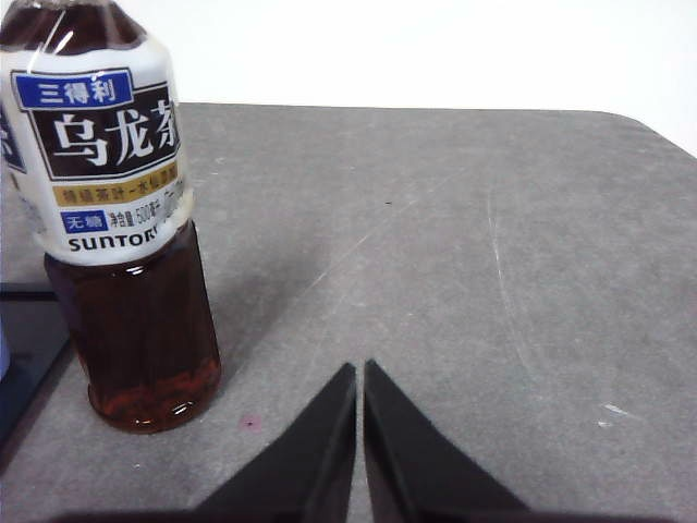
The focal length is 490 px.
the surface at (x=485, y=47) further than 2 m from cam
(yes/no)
no
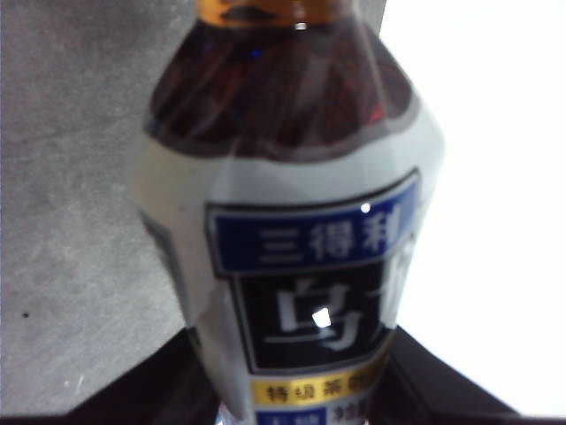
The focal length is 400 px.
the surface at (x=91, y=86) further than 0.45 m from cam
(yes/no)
no
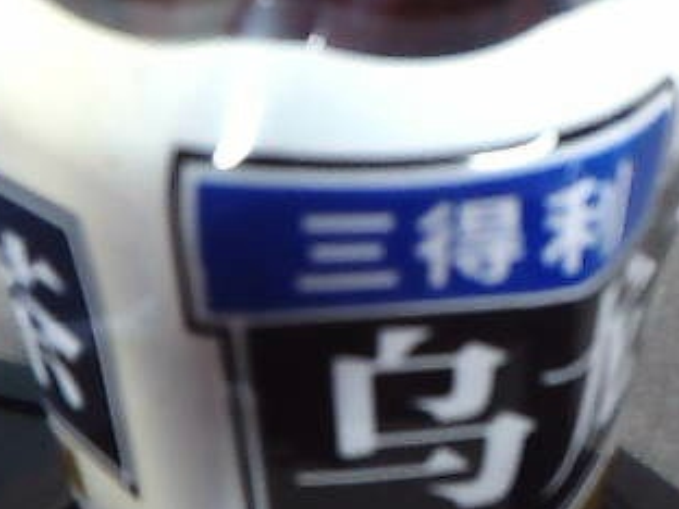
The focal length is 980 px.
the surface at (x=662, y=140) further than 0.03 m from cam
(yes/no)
yes
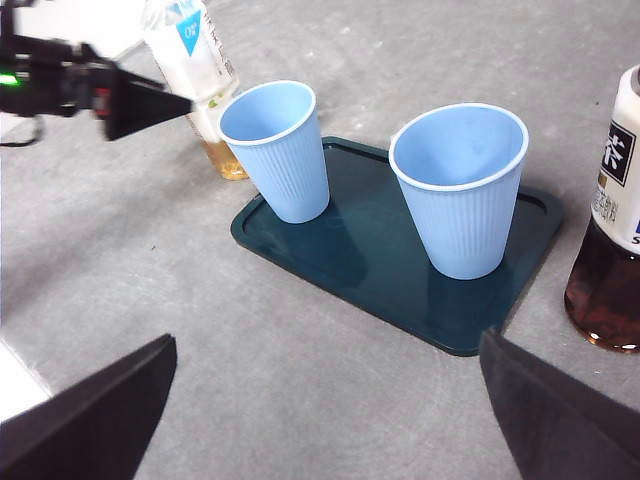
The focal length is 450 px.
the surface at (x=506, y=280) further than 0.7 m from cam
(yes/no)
no
